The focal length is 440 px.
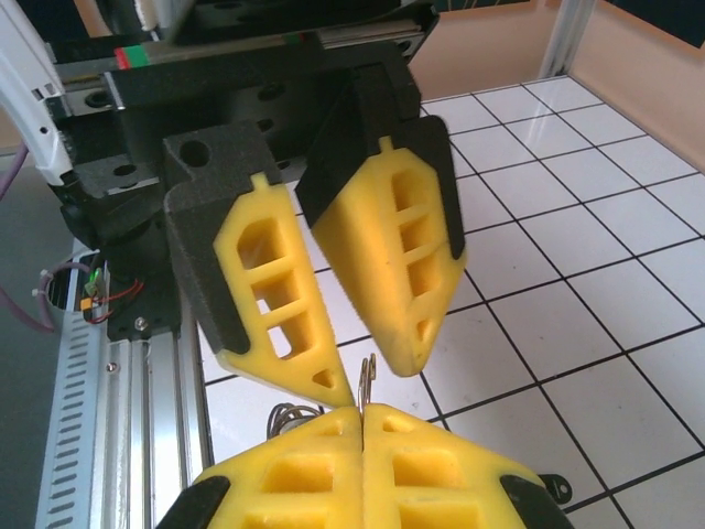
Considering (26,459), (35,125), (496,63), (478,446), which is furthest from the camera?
(496,63)

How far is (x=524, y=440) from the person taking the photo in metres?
0.374

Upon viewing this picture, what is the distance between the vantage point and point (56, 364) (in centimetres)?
42.4

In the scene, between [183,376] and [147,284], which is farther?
[147,284]

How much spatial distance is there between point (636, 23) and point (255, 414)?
31.88 inches

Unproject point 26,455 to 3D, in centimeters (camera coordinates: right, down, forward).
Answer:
(-27.8, 15.9, 36.8)

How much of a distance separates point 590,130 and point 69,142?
0.749m

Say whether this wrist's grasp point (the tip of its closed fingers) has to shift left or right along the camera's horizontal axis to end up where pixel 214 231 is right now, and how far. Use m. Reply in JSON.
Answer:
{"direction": "left", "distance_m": 0.031}

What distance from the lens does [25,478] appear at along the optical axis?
0.357 m

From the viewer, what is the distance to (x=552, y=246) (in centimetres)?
52.1

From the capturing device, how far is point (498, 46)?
2.576 feet

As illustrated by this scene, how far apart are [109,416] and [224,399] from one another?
10.3 centimetres

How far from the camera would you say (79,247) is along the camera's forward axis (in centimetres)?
52.5

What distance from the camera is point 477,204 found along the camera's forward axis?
0.569 meters

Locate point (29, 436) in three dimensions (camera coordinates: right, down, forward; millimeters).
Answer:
(-284, 147, 379)

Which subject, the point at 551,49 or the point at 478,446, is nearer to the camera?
the point at 478,446

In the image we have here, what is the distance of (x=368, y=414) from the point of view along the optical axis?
8.4cm

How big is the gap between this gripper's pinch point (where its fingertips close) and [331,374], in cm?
1.9

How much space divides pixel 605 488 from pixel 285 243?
1.247 ft

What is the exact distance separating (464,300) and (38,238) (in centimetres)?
52.1

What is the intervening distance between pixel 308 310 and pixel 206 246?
2.8cm

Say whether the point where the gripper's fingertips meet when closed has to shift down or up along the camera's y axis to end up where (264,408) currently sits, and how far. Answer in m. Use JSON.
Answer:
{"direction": "down", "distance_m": 0.092}

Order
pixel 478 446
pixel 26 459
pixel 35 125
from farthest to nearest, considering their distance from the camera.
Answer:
1. pixel 26 459
2. pixel 35 125
3. pixel 478 446

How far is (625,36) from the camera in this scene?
2.337 ft

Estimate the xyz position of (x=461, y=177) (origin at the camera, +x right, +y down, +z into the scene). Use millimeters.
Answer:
(151, -127, 605)

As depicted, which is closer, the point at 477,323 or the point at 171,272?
the point at 477,323

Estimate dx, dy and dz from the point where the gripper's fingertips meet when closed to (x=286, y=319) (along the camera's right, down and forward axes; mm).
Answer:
(-17, -23, 8)
